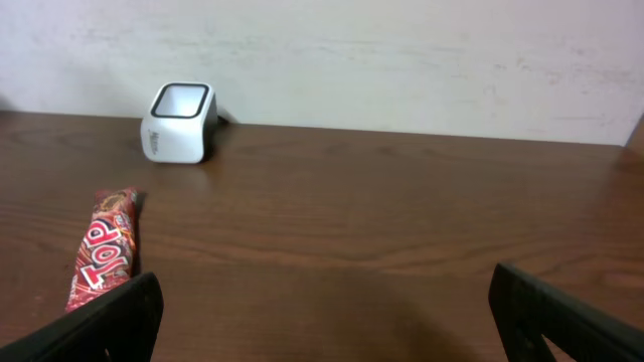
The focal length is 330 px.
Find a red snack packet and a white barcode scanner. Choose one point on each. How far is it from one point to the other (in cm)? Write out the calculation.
Red snack packet: at (108, 247), depth ~ 30.3 cm
White barcode scanner: at (179, 120), depth ~ 45.7 cm
Gap across the image ~ 14.7 cm
Depth gap = 45.7 - 30.3 = 15.4 cm
Distance = sqrt(gap across the image**2 + depth gap**2) = sqrt(14.7**2 + 15.4**2) = 21.3 cm
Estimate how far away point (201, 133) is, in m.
0.456
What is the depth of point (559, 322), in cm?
7.0
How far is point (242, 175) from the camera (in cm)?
45.7
